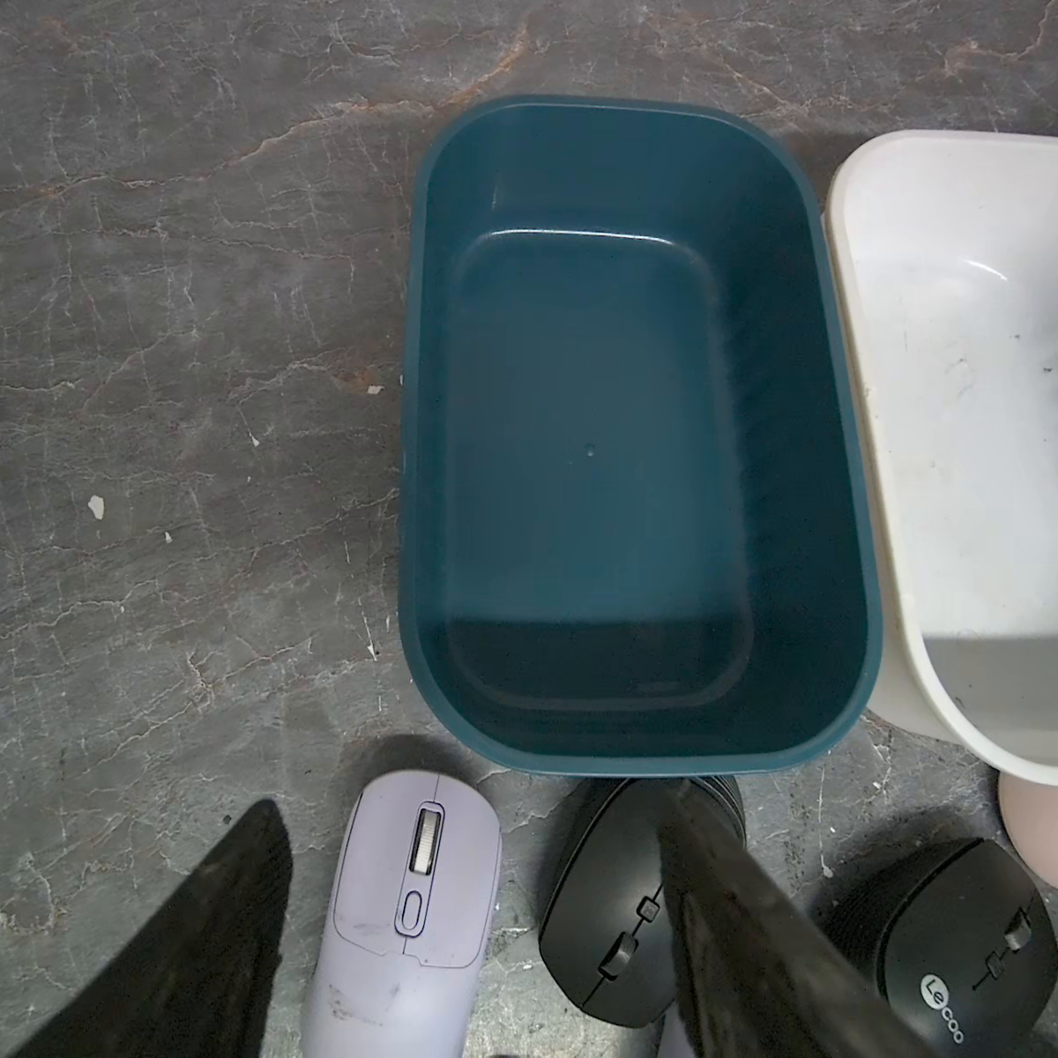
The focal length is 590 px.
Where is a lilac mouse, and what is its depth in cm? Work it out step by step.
Location: (392, 994)
Edge pixels: (330, 906), (485, 942)
Apparent size = √((485 - 330)² + (942 - 906)²) = 159 px
Real size ≈ 5.4 cm
Distance = focal length · real size / apparent size = 590 · 5.4 / 159 = 20.0 cm
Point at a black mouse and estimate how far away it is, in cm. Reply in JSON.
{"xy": [604, 938], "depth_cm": 21.0}
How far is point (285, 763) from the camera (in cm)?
23.9
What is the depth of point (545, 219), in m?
0.293
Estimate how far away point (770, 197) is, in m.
0.253
